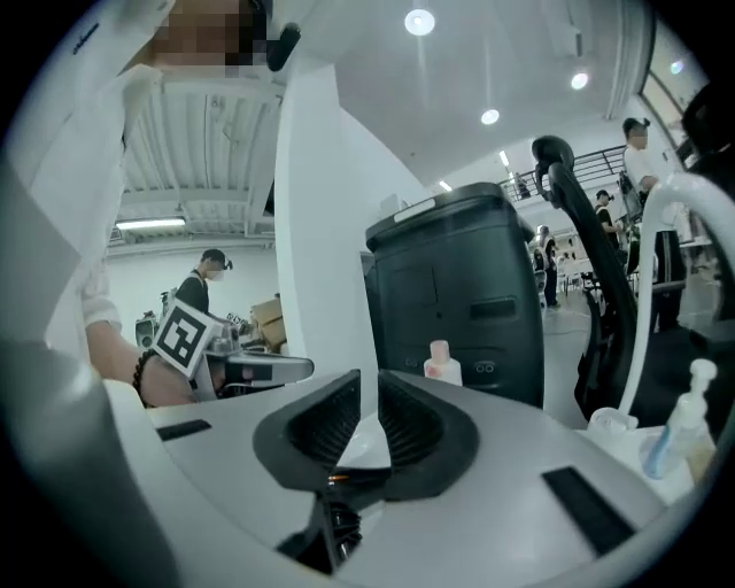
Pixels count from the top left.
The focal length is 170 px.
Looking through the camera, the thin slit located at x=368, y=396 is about 54.1 centimeters away.
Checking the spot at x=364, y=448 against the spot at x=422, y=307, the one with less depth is the spot at x=364, y=448.
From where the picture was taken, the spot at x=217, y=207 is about 217.2 centimeters away.
